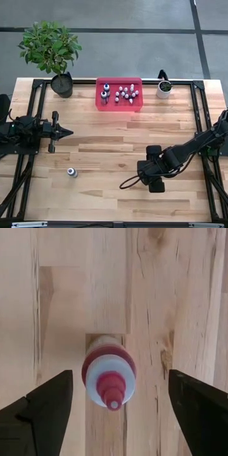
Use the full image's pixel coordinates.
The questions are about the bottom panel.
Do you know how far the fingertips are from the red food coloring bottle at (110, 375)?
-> 1.0 cm
